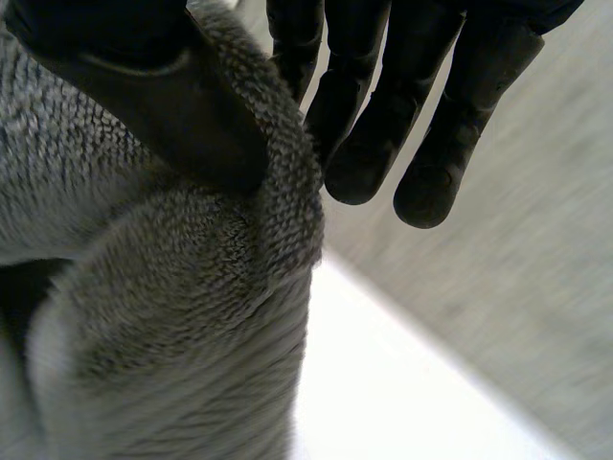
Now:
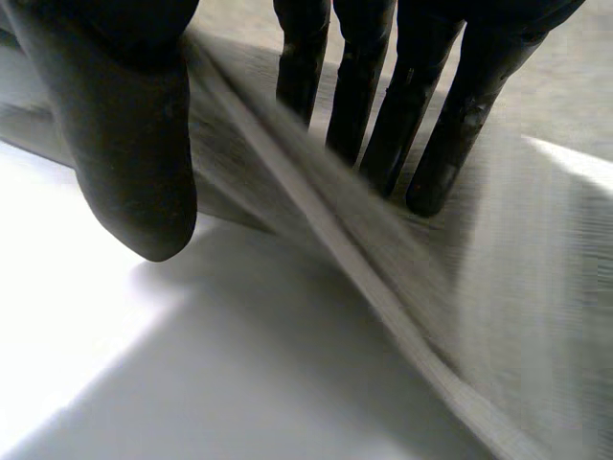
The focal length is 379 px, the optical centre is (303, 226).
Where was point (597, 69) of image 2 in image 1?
[539, 352]
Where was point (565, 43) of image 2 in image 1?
[518, 321]
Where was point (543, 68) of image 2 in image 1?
[499, 332]
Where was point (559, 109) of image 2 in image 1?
[506, 370]
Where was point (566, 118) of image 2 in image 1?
[510, 380]
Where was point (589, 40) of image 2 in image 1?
[536, 327]
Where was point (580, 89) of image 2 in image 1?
[525, 362]
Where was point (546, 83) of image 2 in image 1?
[499, 345]
